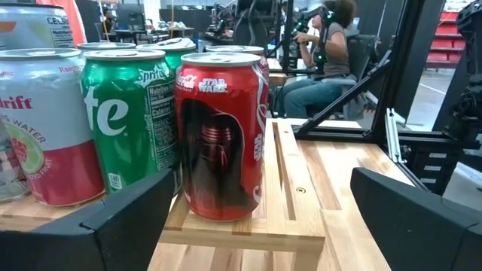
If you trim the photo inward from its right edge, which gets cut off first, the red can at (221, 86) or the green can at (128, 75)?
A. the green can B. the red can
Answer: B
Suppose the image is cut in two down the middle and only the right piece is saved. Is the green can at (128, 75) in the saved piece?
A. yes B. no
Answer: B
